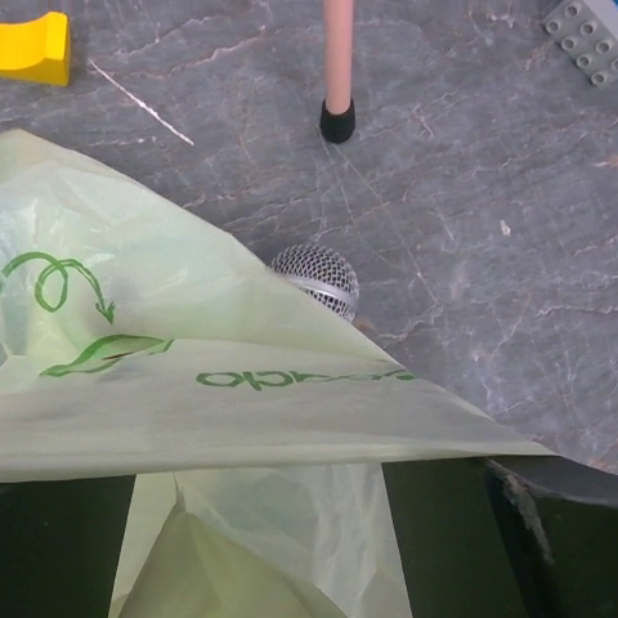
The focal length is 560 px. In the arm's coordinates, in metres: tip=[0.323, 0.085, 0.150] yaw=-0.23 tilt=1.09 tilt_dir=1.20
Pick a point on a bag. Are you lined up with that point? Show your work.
Bag: at (3, 327)
Spot straight below the gripper: (189, 395)
Error right in the image ≈ -0.083 m
Error up in the image ≈ 0.026 m
Image right, in the arm's axes = (cos(yaw), sin(yaw)) = (cos(-0.23), sin(-0.23)) = (0.974, -0.228)
Image up, in the arm's axes = (-sin(yaw), cos(yaw)) = (0.228, 0.974)
Move = error right · image right + error up · image up = -0.083 · (0.974, -0.228) + 0.026 · (0.228, 0.974) = (-0.075, 0.044) m
Target = tip + move = (0.323, 0.085) + (-0.075, 0.044) = (0.248, 0.129) m
Distance to move = √((-0.075)² + 0.044²) = 0.087 m
Lined up (within 0.02 m)? 0.087 ≥ 0.02, so no
